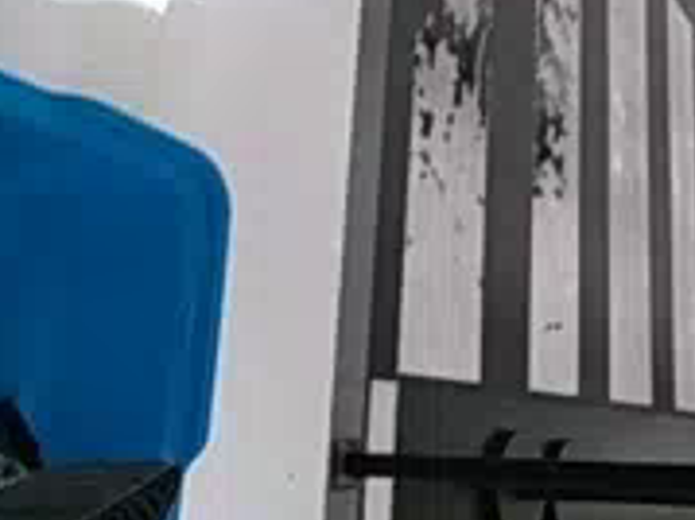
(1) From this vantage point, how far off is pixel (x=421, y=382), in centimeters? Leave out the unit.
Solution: 204.8
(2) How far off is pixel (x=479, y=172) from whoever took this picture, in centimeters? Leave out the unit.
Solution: 236.3
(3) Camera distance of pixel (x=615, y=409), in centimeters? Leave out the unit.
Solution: 315.9
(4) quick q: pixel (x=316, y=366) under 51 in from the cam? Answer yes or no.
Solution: yes
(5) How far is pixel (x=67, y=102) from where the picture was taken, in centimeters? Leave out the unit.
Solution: 31.1
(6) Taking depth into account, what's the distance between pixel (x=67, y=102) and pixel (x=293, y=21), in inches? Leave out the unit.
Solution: 9.6
